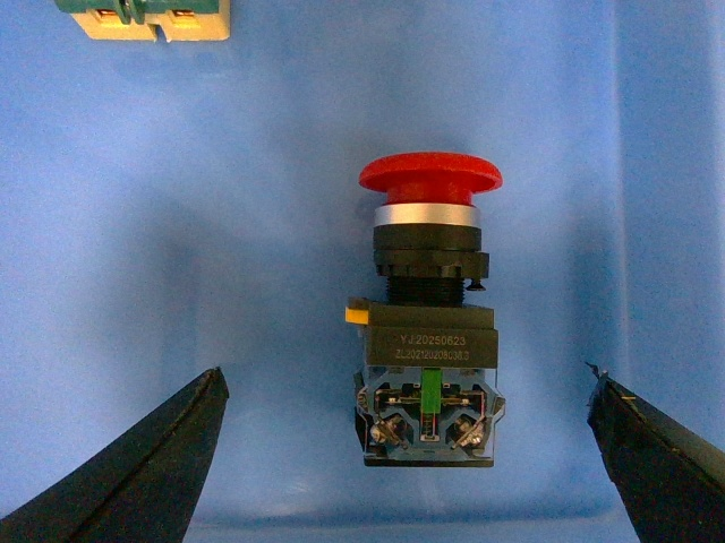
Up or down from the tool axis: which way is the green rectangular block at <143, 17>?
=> up
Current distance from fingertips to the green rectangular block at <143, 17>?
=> 5 inches
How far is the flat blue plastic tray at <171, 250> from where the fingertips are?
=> 3 inches
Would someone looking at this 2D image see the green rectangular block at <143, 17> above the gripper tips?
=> yes
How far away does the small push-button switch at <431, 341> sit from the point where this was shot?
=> 4 inches
